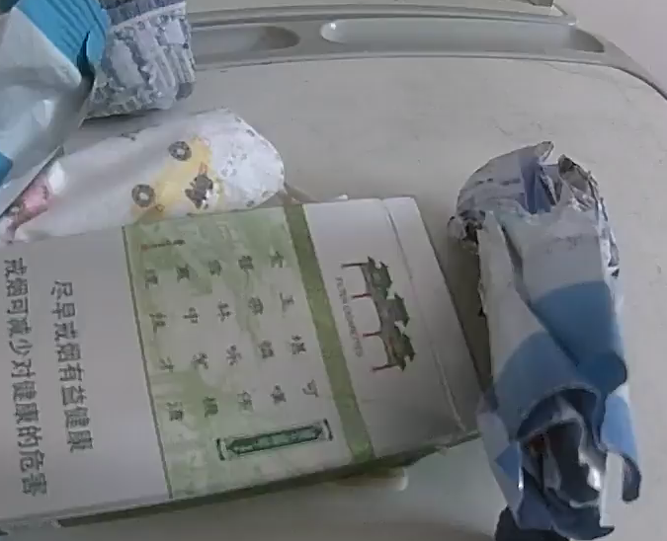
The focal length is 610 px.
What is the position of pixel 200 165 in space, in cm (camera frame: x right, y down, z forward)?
(-3.3, -2.7, 15.0)

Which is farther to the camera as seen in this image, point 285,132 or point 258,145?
point 285,132

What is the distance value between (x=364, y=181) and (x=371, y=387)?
0.090 m

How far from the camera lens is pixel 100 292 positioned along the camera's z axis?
110 mm

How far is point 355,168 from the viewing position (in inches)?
7.53

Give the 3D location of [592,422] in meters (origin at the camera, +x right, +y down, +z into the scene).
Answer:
(0.039, 0.021, 0.082)

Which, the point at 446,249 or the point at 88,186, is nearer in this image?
the point at 88,186

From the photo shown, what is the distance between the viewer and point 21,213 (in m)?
0.132

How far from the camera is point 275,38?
250mm

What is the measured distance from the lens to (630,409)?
142 millimetres

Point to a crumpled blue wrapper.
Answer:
[551, 332]

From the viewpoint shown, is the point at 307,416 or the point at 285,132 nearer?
the point at 307,416

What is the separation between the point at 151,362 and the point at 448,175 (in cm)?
12.3

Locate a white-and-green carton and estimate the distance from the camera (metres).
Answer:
[206, 360], 0.107 metres

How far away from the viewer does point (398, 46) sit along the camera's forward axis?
253mm

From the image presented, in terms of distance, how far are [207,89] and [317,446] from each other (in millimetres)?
155

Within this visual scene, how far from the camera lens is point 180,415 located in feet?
0.330

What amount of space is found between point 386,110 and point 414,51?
0.053 meters

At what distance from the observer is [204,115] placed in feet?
0.531
